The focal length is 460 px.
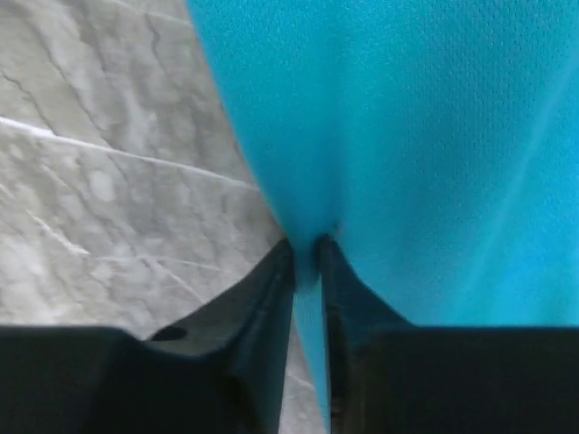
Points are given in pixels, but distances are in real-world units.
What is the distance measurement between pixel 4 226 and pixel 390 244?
0.389 ft

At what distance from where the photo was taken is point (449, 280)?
0.154 metres

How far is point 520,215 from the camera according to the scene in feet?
0.459

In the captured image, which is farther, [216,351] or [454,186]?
[454,186]

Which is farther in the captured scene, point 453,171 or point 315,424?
point 315,424

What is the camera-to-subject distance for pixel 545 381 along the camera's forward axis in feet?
0.101

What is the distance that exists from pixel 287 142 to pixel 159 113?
0.116ft

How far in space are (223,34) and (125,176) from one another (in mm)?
51

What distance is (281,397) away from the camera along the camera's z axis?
12.1 centimetres

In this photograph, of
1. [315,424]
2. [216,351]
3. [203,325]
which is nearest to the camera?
[216,351]

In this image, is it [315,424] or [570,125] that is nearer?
[570,125]

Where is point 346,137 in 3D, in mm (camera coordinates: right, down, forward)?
(16, -22, 127)

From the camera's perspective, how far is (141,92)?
12.1 centimetres

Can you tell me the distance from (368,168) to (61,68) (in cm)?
8.5

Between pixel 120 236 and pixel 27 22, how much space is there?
6.5 cm

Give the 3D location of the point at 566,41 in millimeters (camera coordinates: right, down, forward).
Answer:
(70, -45, 109)

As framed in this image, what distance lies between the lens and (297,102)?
12.2 cm

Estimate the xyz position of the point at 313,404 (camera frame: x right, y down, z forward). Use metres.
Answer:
(0.011, 0.080, 0.200)

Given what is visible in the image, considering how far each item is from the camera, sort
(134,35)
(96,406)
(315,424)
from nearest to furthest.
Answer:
(96,406) < (134,35) < (315,424)

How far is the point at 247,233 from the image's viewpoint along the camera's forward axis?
0.148 m

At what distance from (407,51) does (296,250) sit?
0.229 feet

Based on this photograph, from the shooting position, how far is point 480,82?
11.6cm

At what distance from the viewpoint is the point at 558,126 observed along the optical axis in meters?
0.124
